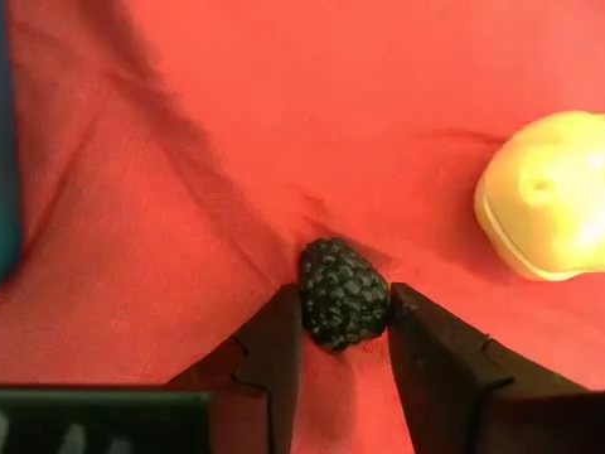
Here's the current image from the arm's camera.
Q: distance between the spot at (240, 154) and the spot at (198, 135), in millimetres?
~12mm

The spot at (585, 285) and the spot at (149, 209): distance, in millimetres?
~132mm

Give me the range from the camera to the spot at (149, 209). In millimetres, please.
~100mm

Compare the depth of the spot at (585, 285) and the spot at (198, 135); which is closer to the camera?
the spot at (198, 135)

how about the spot at (240, 154), is it farther than 50mm from the camera
yes

Taking depth into account, what's the distance between the spot at (470, 54) and the spot at (553, 43), in millimetres?
~33mm

